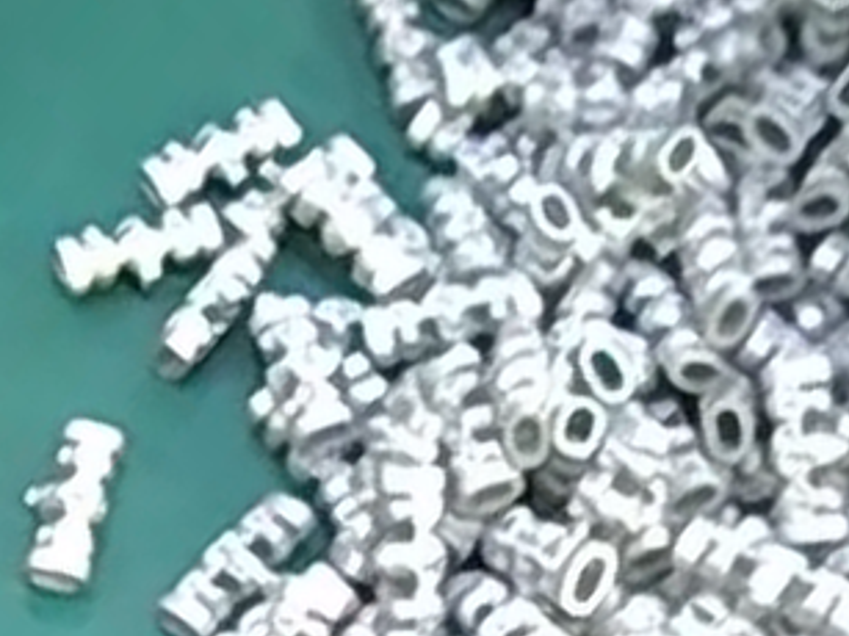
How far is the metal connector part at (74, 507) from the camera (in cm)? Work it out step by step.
Endpoints: (87, 418), (44, 592)
Physical size: about 3.0 cm
Size in the image = sqrt((87 - 44)^2 + (592 - 418)^2) = 179 px
Focal length: about 2080 px
Distance from the camera = focal length * physical size / size in the image = 2080 * 3.0 / 179 = 34.9 cm
